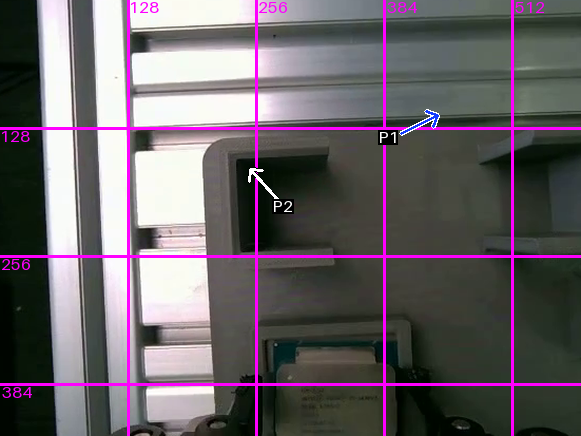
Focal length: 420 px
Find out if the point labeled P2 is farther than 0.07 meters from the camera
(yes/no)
Yes.
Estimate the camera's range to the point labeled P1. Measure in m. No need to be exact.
0.17 meters.
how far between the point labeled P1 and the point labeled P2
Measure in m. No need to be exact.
0.08 meters.
